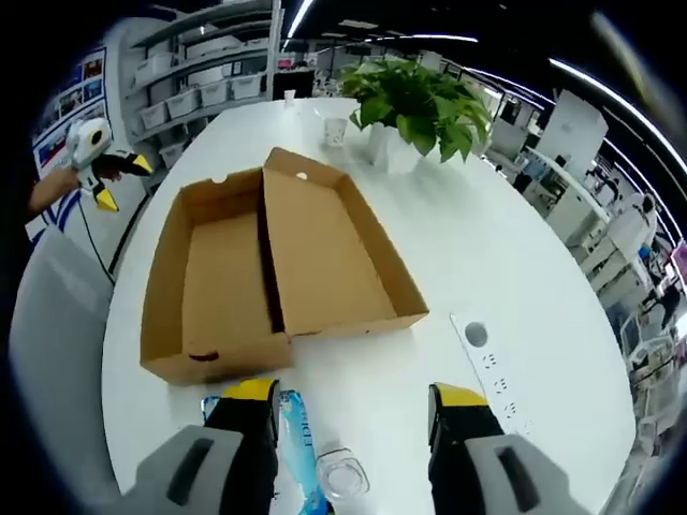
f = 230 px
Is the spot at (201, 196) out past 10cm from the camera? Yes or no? yes
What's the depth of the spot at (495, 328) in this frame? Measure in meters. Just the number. 0.299
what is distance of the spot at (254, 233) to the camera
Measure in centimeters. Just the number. 34.6
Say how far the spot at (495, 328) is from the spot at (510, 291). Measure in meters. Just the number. 0.102
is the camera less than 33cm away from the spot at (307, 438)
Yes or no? yes
